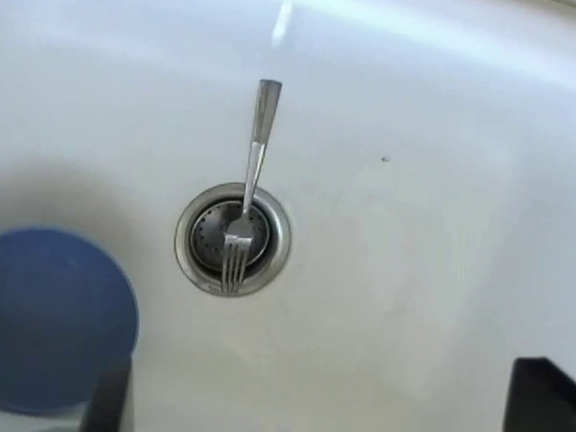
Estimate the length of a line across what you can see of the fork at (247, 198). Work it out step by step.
Actual span: about 20.6 cm
Edge pixels: (225, 293), (275, 80)
Span in the image = sqrt((275 - 225)^2 + (293 - 80)^2) = 219 px
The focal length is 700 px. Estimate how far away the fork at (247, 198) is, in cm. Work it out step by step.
Distance = focal length * actual span / span in the image = 700 * 20.6 / 219 = 65.8 cm
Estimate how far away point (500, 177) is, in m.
0.656
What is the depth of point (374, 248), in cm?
69.5
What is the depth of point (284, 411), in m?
0.725
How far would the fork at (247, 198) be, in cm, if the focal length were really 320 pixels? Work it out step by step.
Distance = focal length * actual span / span in the image = 320 * 20.6 / 219 = 30.1 cm
